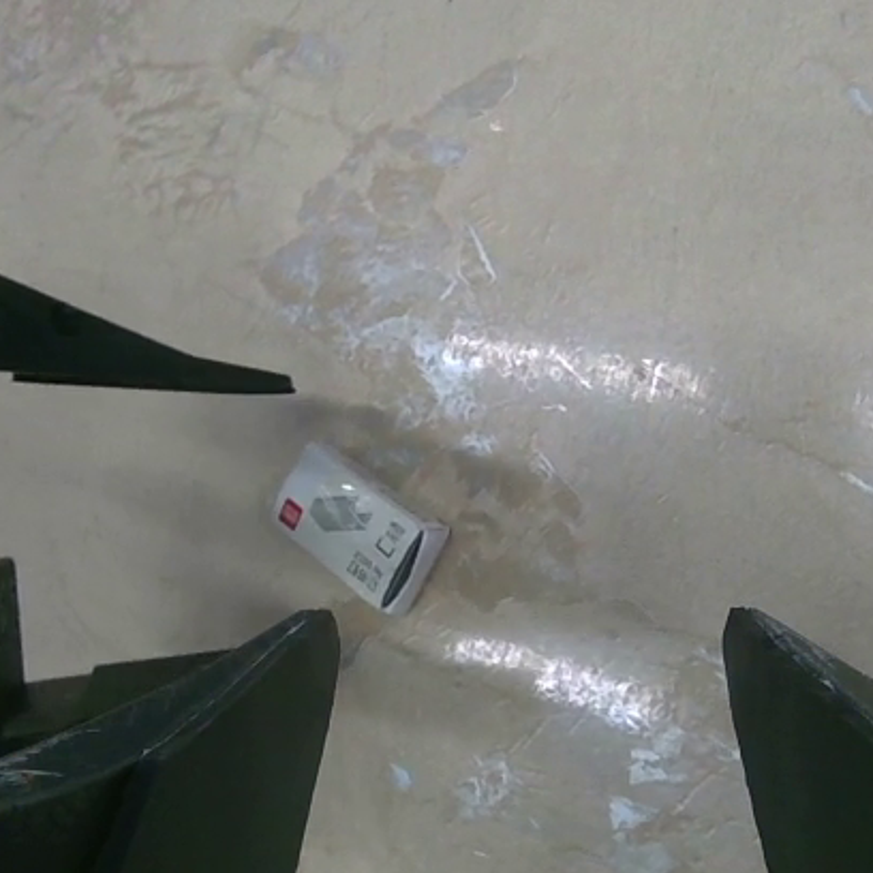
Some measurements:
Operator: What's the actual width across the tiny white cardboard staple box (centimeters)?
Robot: The tiny white cardboard staple box is roughly 3.2 cm across.
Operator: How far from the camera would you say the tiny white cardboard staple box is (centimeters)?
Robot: The tiny white cardboard staple box appears at a camera distance of 26.5 cm.
